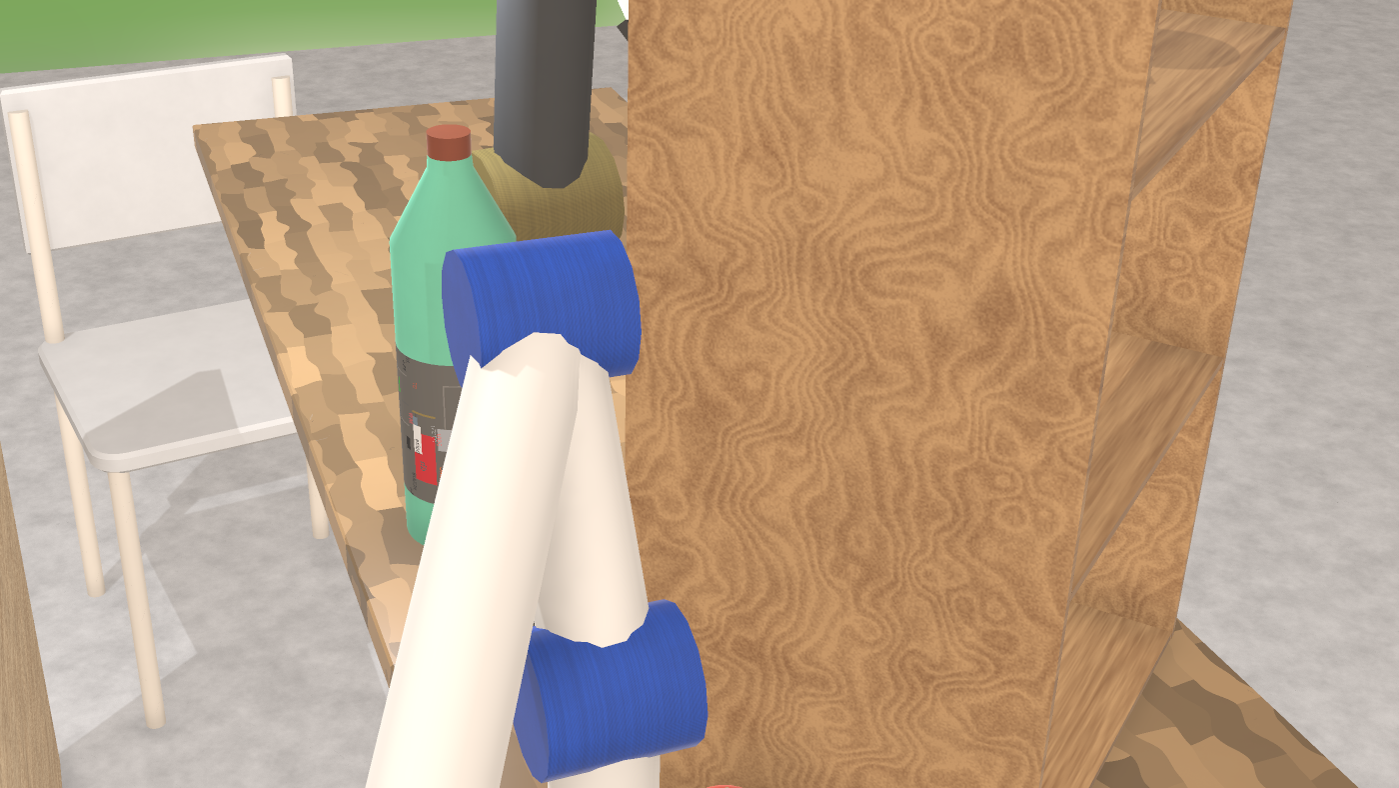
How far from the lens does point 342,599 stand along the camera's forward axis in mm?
2809

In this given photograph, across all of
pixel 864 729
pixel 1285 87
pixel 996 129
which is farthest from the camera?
pixel 1285 87

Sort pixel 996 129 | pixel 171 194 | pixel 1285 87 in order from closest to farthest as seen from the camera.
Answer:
pixel 996 129 → pixel 171 194 → pixel 1285 87

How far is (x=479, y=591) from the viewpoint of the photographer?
0.725 m

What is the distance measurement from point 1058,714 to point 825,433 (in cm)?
34.2

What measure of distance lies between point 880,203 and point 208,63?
1.958 metres

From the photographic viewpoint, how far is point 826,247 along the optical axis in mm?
834

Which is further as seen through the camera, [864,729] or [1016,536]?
[864,729]

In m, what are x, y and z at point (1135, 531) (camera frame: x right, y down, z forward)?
(0.299, 0.094, 1.177)

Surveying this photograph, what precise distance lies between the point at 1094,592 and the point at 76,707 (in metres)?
1.825

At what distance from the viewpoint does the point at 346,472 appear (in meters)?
1.369

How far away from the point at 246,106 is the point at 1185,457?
1831 millimetres

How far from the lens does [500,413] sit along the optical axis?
0.763m

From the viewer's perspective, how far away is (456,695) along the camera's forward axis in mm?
704

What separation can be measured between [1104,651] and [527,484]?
1.856 feet

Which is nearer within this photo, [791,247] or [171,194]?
[791,247]

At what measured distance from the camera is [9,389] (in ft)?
11.221

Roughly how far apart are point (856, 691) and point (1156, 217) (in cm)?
36.9

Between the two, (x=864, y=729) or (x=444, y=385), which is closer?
(x=864, y=729)

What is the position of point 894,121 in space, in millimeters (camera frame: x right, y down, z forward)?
(90, -125, 789)

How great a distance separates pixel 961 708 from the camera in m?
0.906

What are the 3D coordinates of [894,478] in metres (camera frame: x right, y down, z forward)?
(0.099, 0.043, 0.869)

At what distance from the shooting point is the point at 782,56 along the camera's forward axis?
2.637 feet
